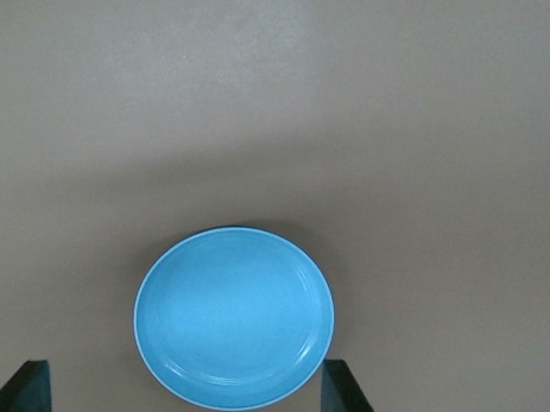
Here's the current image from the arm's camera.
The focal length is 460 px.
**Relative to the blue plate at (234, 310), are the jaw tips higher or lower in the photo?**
Lower.

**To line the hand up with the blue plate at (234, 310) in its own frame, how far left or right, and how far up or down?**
Right by 2.9 cm, down by 8.3 cm.

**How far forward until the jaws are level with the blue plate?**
About 30.6 cm.

